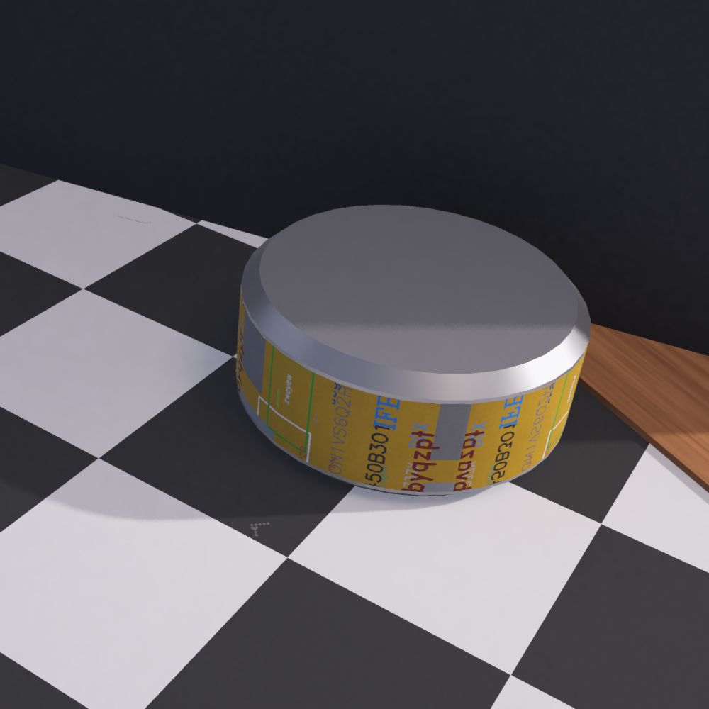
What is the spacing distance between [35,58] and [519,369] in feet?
0.636

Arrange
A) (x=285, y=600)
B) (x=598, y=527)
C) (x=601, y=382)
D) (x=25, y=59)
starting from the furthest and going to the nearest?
(x=25, y=59), (x=601, y=382), (x=598, y=527), (x=285, y=600)

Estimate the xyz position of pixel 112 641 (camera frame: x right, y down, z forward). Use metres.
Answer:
(-0.046, 0.055, 0.203)

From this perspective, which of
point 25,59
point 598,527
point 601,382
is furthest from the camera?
point 25,59

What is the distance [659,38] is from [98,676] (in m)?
0.197

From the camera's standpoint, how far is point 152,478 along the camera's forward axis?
24.2cm

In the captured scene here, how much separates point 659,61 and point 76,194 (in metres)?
0.186

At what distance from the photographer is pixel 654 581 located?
23.2 centimetres

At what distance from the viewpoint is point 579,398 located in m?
0.285

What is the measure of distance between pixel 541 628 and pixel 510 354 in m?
0.059

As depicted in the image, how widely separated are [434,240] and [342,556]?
0.292 ft

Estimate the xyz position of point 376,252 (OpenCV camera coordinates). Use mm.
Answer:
(6, -25, 266)

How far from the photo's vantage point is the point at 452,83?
29.1cm

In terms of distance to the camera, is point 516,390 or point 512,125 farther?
point 512,125

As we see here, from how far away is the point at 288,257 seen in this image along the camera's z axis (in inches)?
10.22

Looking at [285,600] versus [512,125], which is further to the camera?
[512,125]

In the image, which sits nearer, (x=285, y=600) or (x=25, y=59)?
(x=285, y=600)

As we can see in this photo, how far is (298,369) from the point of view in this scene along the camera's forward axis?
9.17 inches

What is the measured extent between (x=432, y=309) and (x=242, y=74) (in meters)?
0.108

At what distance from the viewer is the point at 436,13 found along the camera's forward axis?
0.927ft

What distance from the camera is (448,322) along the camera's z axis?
0.799ft

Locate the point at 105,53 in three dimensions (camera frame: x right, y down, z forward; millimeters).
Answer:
(-75, -91, 324)

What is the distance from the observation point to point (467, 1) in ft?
0.912
